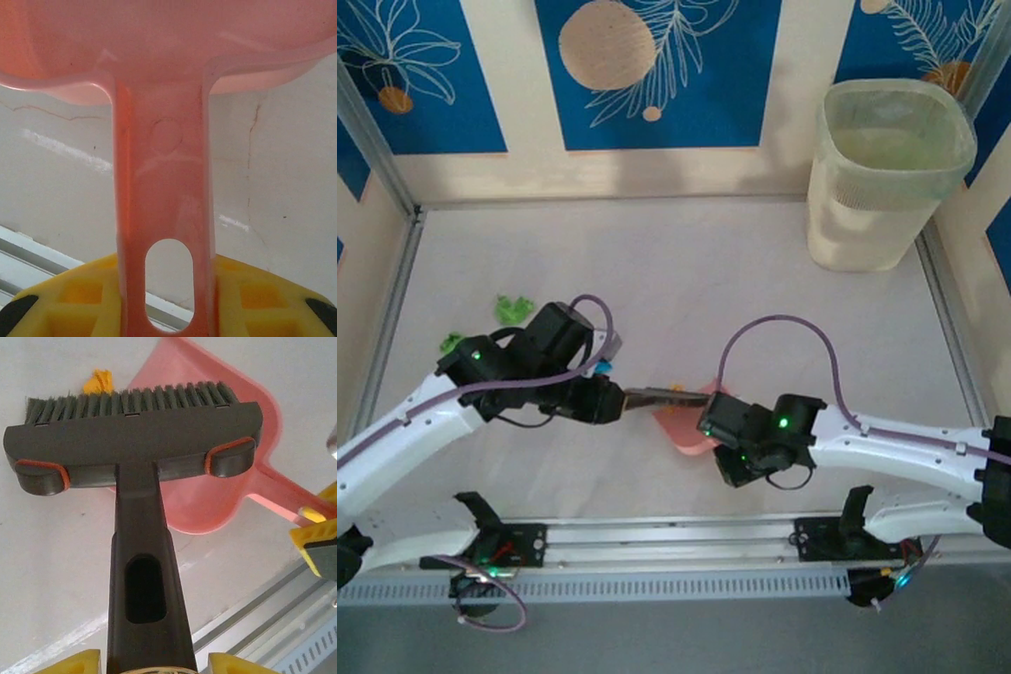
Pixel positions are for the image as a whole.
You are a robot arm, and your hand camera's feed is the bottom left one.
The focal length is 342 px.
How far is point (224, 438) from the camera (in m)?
0.173
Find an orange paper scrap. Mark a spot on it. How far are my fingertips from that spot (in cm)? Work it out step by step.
Where the fingertips would meet: pixel (159, 671), depth ≈ 9.4 cm
Orange paper scrap: pixel (100, 379), depth ≈ 25.5 cm
Forward = object depth - fingertip depth = 25.5 - 9.4 = 16.1 cm
Right of the fingertips ≈ -4.2 cm
Down from the fingertips ≈ -15.9 cm
Distance = sqrt(forward^2 + right^2 + down^2) = sqrt(16.1^2 + (-4.2)^2 + (-15.9)^2) = 23.0 cm
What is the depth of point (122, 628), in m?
0.092
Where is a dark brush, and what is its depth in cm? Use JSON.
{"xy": [136, 432], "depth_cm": 18.0}
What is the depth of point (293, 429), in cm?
34.9
